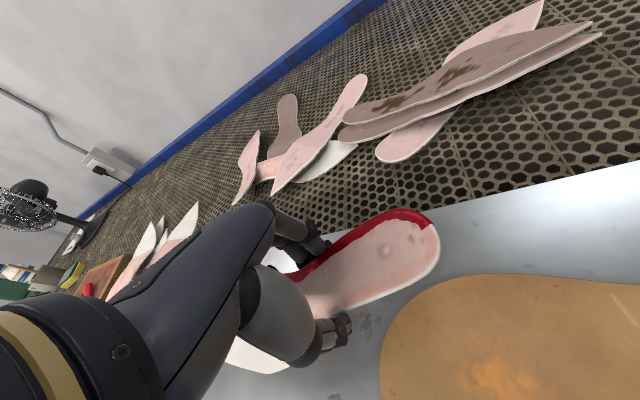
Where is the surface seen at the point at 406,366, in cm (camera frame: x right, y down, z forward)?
(6.3, 12.2, 17.2)

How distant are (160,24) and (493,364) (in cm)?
96.3

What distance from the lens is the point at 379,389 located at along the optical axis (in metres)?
0.178

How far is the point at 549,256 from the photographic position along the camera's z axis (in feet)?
0.522

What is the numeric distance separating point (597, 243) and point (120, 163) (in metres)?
1.431

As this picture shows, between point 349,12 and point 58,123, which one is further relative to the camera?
point 58,123

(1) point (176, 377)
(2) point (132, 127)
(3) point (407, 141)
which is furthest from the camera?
(2) point (132, 127)

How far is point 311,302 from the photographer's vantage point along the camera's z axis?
17.9 centimetres

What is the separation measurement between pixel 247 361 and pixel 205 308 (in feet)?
0.613

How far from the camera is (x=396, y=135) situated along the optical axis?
286 millimetres

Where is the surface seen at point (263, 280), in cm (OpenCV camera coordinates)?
(-2.3, 3.2, 9.4)

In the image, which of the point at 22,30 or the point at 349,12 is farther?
the point at 22,30

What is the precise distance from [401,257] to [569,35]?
9.76 inches

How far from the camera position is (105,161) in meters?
1.024

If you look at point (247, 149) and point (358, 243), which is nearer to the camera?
point (358, 243)

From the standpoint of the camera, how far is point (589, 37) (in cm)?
19.5

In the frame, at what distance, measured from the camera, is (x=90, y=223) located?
1114 millimetres

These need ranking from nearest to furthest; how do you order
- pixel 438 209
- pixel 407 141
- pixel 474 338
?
pixel 474 338 < pixel 438 209 < pixel 407 141

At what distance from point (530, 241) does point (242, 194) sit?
13.27 inches

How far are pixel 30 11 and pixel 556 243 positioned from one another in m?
1.216

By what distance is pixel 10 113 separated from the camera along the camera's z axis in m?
0.962

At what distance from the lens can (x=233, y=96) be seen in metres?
0.737

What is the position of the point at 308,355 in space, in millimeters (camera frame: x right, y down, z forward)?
(-5, 72, 109)
